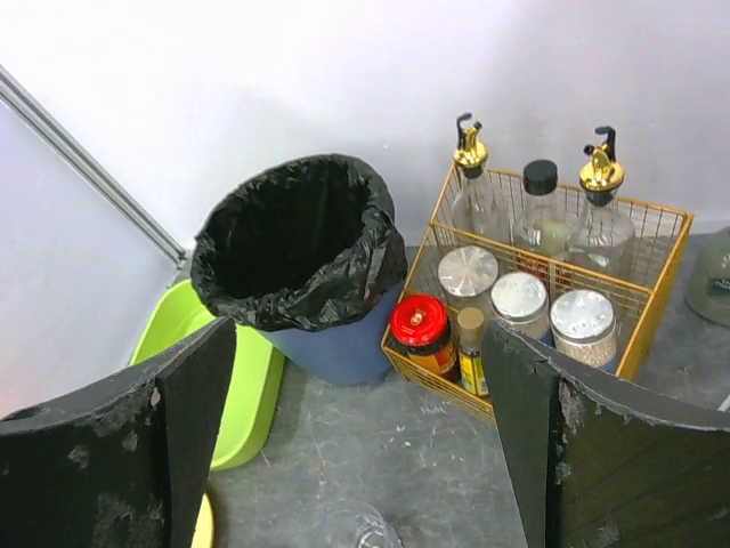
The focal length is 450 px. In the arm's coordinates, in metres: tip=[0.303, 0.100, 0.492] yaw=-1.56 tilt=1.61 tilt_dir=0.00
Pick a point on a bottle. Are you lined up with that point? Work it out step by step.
Bottle: pixel (601, 244)
Spot straight below the gripper: below the image
Offset right in the image ~ 0.159 m
Offset up in the image ~ 0.217 m
Image right, in the arm's axes = (cos(yaw), sin(yaw)) = (cos(-1.56), sin(-1.56)) = (0.011, -1.000)
Image up, in the arm's axes = (-sin(yaw), cos(yaw)) = (1.000, 0.011)
Move = offset right * image right + offset up * image up = 0.159 * (0.011, -1.000) + 0.217 * (1.000, 0.011) = (0.219, -0.157) m
Target = tip + move = (0.303, 0.100) + (0.219, -0.157) = (0.522, -0.057) m
Length of the move = sqrt(0.219**2 + (-0.157)**2) = 0.269 m
Lined up (within 0.02 m)? 0.269 >= 0.02, so no
